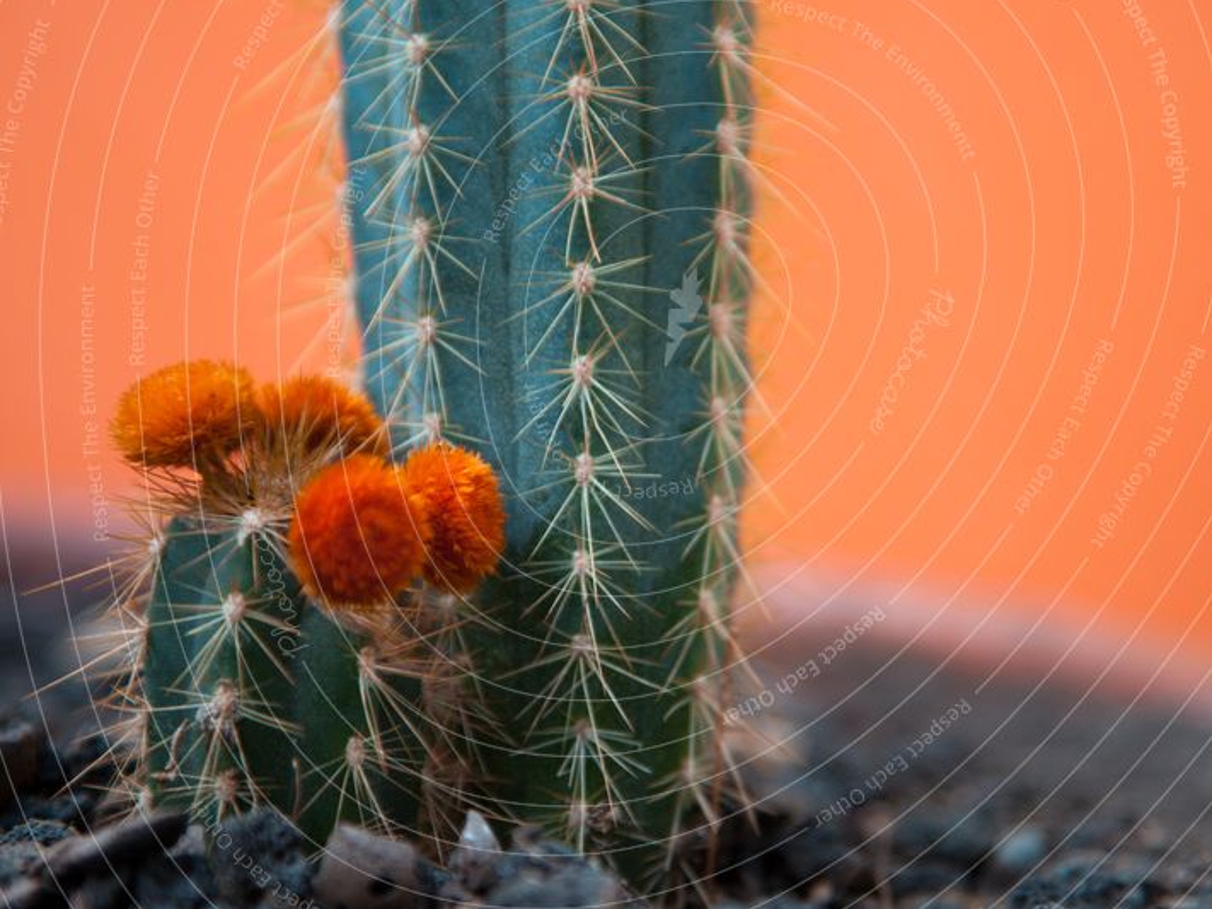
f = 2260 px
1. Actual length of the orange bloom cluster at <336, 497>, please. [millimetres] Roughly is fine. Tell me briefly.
I'd guess 43 millimeters.
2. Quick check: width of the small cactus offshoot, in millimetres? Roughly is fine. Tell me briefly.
The small cactus offshoot: about 40 millimeters.
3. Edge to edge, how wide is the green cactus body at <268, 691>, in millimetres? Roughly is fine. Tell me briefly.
My estimate is 38 millimeters.
